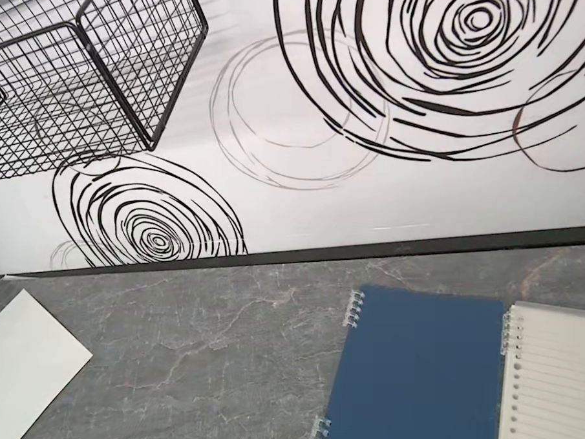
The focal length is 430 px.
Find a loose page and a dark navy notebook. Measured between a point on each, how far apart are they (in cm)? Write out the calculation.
Loose page: at (14, 375), depth ~ 64.2 cm
Dark navy notebook: at (415, 410), depth ~ 41.7 cm
Gap across the image ~ 51.3 cm
Depth gap = 64.2 - 41.7 = 22.5 cm
Total distance = sqrt(gap across the image**2 + depth gap**2) = sqrt(51.3**2 + 22.5**2) = 56.0 cm
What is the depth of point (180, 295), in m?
0.625
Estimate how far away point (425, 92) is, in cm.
42.8
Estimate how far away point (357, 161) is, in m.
0.504
